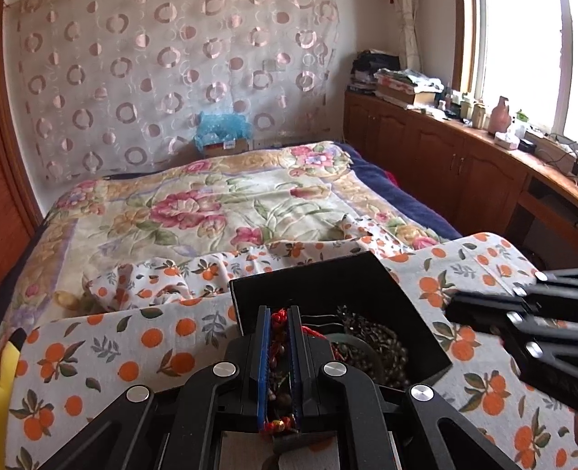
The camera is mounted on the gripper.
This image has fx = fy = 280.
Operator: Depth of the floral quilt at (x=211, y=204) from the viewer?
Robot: About 97.8 cm.
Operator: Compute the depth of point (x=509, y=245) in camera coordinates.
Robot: About 34.6 cm.
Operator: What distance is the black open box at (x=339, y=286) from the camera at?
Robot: About 24.4 cm.
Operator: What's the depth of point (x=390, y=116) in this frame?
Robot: About 163.4 cm.
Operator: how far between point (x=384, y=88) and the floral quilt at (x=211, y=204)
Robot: About 141.2 cm.
